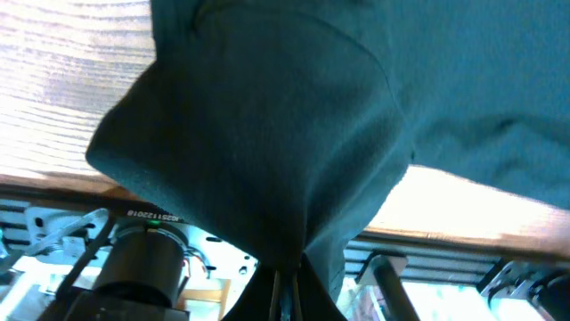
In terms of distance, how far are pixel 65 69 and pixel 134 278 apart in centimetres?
15.9

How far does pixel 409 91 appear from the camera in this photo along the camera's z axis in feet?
0.731

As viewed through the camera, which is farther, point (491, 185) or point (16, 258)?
point (491, 185)

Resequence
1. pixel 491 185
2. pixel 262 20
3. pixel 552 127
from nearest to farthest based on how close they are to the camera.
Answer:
pixel 262 20 < pixel 552 127 < pixel 491 185

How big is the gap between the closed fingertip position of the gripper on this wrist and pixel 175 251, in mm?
199

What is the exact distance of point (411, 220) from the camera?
0.324m

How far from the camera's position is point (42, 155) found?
0.779ft

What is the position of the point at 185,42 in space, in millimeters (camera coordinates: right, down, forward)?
(-69, -82, 199)

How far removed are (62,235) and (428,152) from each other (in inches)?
13.14

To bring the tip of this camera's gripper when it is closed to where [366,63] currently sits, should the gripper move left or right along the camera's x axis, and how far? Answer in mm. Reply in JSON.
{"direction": "right", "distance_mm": 57}

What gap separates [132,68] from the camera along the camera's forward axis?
0.695 feet

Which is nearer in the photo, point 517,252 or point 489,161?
point 489,161

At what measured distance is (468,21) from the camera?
0.204 m

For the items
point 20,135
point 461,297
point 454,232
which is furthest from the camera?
point 461,297

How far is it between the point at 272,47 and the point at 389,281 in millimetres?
262

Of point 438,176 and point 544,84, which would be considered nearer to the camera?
point 544,84

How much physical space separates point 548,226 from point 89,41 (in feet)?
1.695

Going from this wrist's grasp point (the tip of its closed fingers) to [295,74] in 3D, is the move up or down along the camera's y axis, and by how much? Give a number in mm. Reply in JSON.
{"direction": "up", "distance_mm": 90}

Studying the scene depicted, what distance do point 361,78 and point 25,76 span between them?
0.239 m

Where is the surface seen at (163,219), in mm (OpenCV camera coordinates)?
(-109, 52, 257)

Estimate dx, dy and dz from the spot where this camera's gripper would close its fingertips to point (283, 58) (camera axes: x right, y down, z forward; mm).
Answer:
(-1, -101, 93)

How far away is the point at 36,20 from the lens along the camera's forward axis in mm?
191

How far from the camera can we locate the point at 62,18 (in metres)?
0.191

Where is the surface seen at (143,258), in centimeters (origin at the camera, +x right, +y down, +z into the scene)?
(-11.1, 7.6, 22.5)

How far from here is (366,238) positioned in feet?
1.049

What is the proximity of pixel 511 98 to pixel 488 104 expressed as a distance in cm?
1.9

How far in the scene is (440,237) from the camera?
13.52 inches
